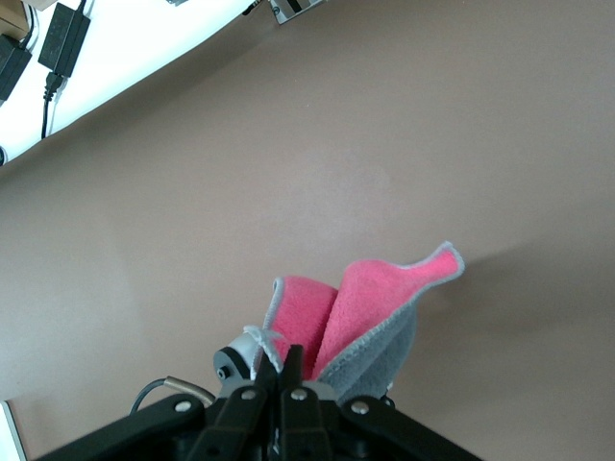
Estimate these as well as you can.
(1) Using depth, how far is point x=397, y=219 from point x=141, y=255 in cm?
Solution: About 41.0 centimetres
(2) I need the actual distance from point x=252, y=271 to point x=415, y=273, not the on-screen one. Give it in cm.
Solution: About 34.5 centimetres
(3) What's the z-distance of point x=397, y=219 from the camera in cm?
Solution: About 47.4 centimetres
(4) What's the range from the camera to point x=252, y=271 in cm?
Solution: About 54.1 centimetres
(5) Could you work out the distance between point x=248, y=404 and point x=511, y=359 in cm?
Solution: About 42.4 centimetres
